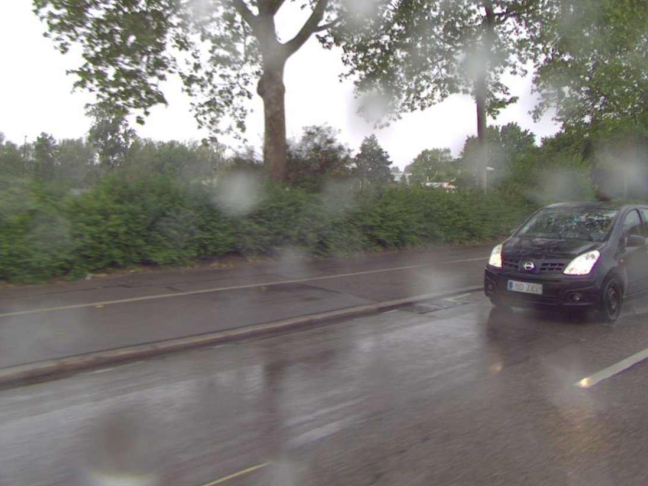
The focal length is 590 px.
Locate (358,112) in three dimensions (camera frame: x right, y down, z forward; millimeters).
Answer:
(1012, -3736, 17313)

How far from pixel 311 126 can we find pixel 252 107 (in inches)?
95.6

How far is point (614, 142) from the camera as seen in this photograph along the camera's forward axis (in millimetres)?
28699

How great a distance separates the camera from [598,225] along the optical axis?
387 inches

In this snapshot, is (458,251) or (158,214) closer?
(158,214)

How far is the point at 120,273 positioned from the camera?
9757 mm

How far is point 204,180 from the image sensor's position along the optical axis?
12145 mm

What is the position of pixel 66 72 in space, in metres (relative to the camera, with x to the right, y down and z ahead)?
(-5.72, -3.62, 12.37)

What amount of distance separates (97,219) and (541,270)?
6.97m

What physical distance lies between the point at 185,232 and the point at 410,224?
6.75m

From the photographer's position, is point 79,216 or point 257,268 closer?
point 79,216

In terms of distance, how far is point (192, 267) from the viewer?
10727mm

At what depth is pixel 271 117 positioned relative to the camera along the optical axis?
14092 mm

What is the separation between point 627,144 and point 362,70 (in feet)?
60.4

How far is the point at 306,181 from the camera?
1375 centimetres

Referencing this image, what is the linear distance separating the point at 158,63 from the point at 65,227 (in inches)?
239

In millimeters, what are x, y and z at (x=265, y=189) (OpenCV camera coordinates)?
(-1368, -1192, 13513)

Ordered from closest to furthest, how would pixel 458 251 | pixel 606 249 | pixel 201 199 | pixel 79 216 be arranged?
pixel 606 249 → pixel 79 216 → pixel 201 199 → pixel 458 251

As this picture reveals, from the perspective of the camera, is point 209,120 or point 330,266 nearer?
point 330,266

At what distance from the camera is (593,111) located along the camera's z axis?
34511 millimetres

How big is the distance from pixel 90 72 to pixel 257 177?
179 inches

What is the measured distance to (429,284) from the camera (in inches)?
396

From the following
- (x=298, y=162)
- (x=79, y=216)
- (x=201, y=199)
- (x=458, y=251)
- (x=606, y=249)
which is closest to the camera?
(x=606, y=249)
